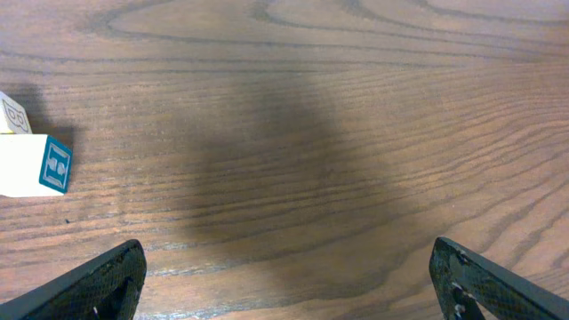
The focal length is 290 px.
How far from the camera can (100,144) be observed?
0.201 meters

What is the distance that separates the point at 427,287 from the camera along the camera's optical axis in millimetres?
207

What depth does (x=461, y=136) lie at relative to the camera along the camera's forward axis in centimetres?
25.8

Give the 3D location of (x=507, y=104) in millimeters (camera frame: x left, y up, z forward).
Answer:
(-222, 54, 281)

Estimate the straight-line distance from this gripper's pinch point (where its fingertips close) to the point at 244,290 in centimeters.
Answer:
10.7

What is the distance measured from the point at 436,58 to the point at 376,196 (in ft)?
0.539

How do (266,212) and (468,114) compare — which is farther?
(468,114)

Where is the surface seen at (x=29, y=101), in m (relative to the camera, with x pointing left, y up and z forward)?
(0.178, 0.040, 0.202)

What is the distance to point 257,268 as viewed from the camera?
0.628 feet

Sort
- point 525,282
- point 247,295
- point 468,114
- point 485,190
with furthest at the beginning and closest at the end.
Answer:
point 468,114
point 485,190
point 247,295
point 525,282

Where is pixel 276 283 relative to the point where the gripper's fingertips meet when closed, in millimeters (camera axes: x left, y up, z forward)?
(3, -48, 96)

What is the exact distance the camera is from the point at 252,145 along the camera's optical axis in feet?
0.723

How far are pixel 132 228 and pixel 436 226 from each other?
0.222 m

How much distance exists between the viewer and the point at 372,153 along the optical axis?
0.236 meters

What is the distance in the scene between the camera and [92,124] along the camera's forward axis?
0.204 m

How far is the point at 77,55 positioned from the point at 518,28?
443 millimetres

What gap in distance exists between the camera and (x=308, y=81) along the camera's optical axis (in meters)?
0.249

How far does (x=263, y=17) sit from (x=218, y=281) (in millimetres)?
224

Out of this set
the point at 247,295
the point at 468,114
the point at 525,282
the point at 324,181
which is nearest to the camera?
the point at 525,282

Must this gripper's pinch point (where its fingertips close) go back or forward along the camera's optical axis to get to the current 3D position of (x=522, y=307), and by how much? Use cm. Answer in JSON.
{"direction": "back", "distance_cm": 3.5}

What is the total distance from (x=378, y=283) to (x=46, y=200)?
22.8cm

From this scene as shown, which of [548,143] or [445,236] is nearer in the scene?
[445,236]

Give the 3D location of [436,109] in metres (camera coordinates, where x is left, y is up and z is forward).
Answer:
(-0.141, 0.045, 0.263)

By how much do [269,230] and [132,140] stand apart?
4.61 inches

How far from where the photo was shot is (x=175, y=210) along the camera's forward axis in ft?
0.639

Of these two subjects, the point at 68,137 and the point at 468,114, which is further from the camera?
the point at 468,114

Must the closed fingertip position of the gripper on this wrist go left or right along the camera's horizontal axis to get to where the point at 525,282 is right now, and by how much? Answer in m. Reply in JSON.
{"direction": "right", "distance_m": 0.056}
